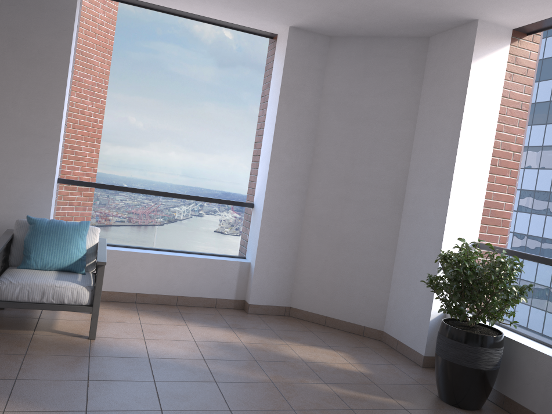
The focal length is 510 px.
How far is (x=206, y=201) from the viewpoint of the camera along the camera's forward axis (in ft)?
17.4

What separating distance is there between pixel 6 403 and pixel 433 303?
3178 millimetres

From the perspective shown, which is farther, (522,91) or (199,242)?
(199,242)

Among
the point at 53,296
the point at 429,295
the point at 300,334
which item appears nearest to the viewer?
the point at 53,296

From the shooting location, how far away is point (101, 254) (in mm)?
3963

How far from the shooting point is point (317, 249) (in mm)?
5242

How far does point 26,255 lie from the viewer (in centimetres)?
397

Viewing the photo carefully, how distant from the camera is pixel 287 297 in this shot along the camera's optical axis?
17.5 ft

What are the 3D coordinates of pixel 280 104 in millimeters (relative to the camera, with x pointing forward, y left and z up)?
(5126, -40, 1023)

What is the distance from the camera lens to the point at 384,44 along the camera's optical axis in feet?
16.4

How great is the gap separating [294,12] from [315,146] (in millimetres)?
1320

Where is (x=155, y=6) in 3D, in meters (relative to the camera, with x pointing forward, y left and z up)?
(5.05, 1.19, 1.97)

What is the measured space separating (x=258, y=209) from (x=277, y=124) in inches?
35.2

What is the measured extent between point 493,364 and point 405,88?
2.61 metres

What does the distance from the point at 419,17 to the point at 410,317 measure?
8.45 feet

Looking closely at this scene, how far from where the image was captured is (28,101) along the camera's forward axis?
4.39m

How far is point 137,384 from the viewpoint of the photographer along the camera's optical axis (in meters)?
3.17

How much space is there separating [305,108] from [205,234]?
1.65m

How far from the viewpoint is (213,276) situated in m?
5.22

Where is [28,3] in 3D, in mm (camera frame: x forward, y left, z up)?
(4325, 2097, 1719)

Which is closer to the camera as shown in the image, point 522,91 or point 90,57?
point 522,91

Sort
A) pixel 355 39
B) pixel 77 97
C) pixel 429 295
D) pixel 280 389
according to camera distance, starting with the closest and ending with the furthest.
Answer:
pixel 280 389
pixel 429 295
pixel 355 39
pixel 77 97

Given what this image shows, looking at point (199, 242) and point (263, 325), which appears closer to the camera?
point (263, 325)
